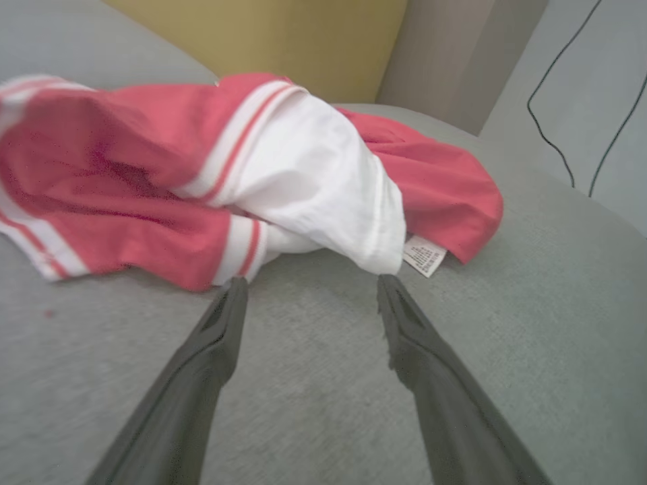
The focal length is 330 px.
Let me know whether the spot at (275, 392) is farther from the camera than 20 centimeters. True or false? false
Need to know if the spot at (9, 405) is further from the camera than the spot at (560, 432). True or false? false
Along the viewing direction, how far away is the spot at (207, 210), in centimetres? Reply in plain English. The distance from the camera to the spot at (207, 210) comes out to 15.2 centimeters.
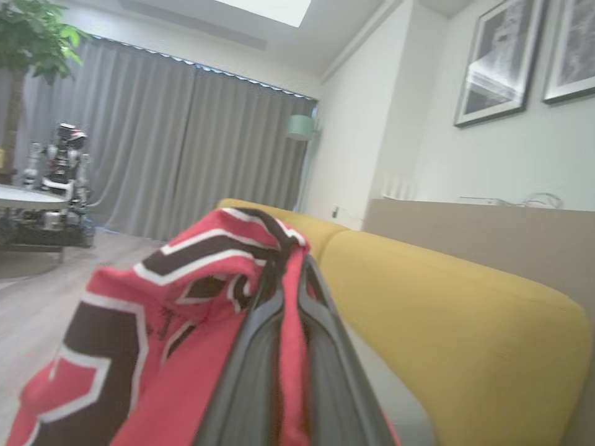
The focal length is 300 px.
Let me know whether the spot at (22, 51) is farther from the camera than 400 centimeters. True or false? false
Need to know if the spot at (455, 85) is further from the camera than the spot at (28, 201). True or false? true
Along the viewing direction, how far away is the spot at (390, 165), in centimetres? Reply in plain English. The distance from the camera to the spot at (390, 165) comes out to 201.7 centimeters.
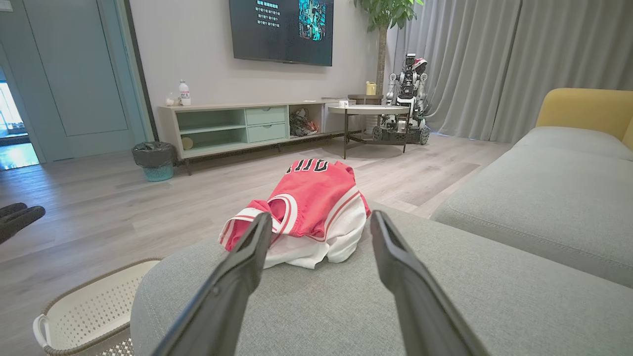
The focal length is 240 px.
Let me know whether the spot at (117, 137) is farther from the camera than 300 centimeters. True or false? false
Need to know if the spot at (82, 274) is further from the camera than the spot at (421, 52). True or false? false
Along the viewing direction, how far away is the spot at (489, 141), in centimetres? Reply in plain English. The distance from the camera to the spot at (489, 141) comes out to 323.2 centimeters.
